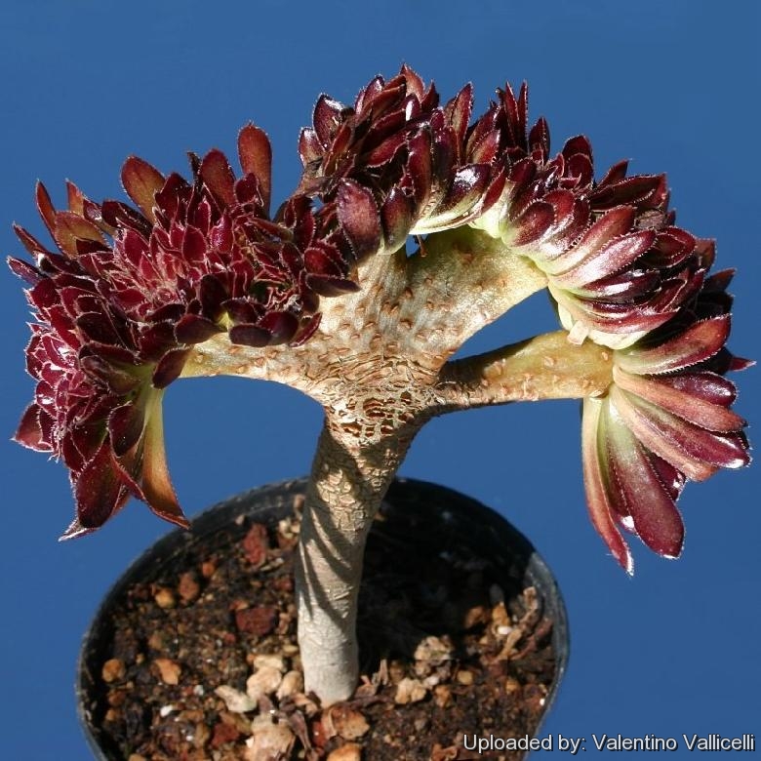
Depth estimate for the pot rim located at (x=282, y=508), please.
Roughly 18.1 inches
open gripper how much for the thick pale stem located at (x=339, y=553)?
Roughly 0.6 inches
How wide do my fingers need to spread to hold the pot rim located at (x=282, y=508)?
Roughly 4.6 inches
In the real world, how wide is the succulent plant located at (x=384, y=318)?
Roughly 5.4 inches
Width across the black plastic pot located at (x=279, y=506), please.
Roughly 4.8 inches
